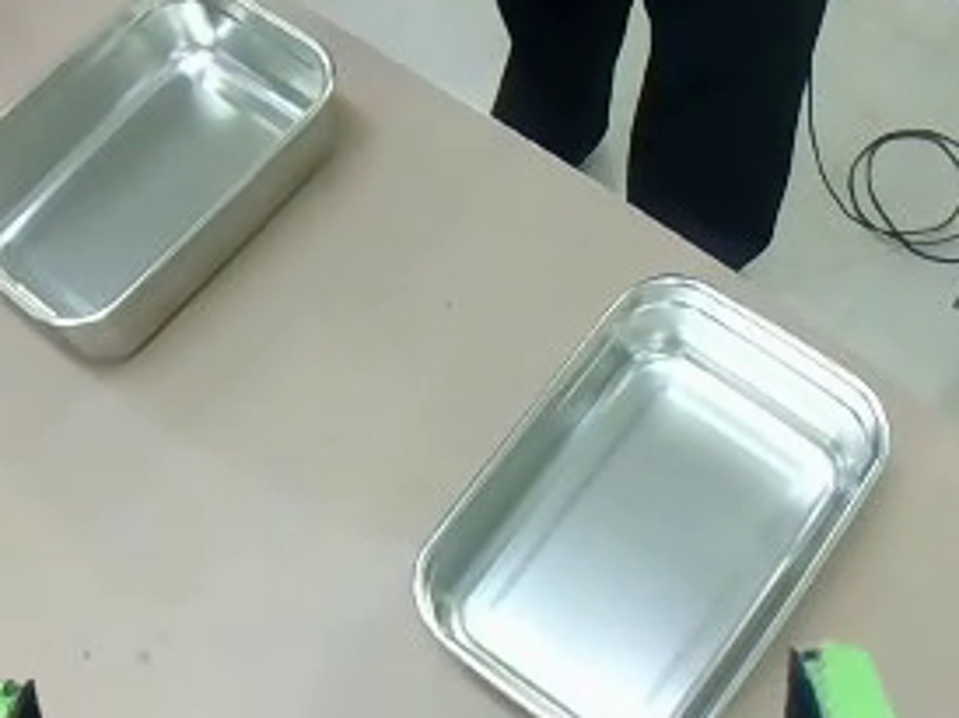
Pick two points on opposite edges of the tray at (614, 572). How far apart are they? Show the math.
True size ≈ 13.5 cm
Edges: (527, 421), (784, 614)
Size in the image = √((784 - 527)² + (614 - 421)²) = 321 px
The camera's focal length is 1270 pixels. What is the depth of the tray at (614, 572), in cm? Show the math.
Distance from the camera = focal length × true size / size in the image = 1270 × 13.5 / 321 = 53.4 cm
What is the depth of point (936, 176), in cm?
161.2
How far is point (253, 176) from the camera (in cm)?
56.1
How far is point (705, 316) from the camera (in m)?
0.516
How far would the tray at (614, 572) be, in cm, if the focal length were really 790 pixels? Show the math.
Distance from the camera = focal length × true size / size in the image = 790 × 13.5 / 321 = 33.2 cm
